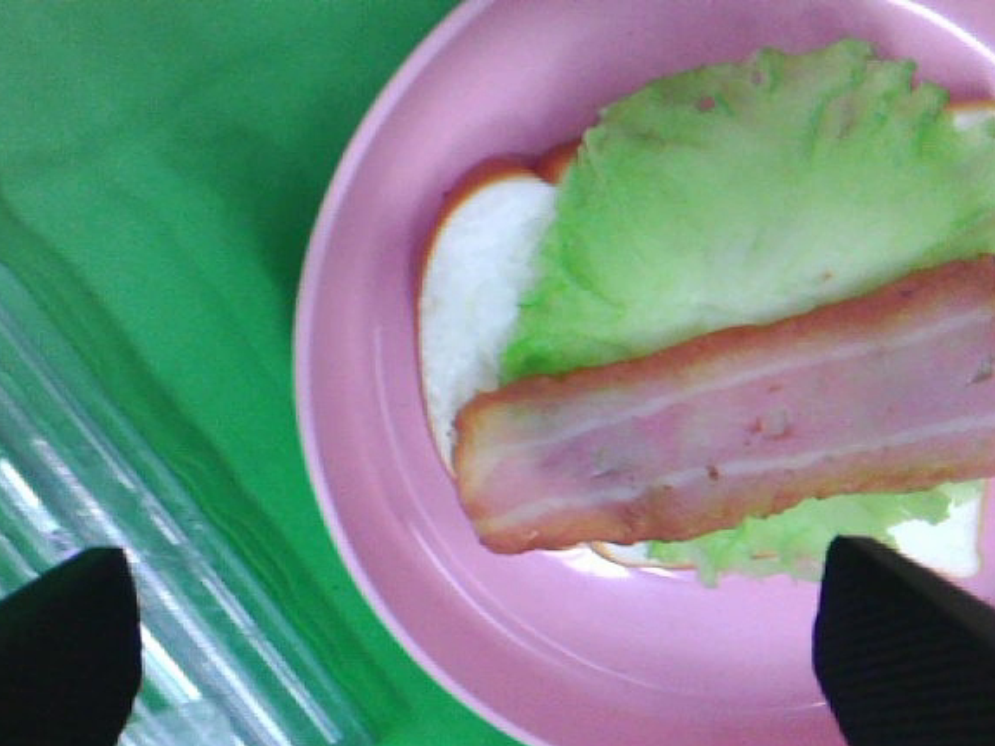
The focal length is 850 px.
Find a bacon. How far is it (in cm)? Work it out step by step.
Pixel: (757, 424)
Endpoints: (730, 331), (766, 514)
Size in pixels = sqrt((766 - 730)^2 + (514 - 331)^2) = 187 px
Real size: about 4.2 cm
Depth = focal length * real size / size in pixels = 850 * 4.2 / 187 = 19.1 cm
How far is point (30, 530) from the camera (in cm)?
24.3
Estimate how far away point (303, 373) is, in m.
0.193
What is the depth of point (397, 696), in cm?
24.7
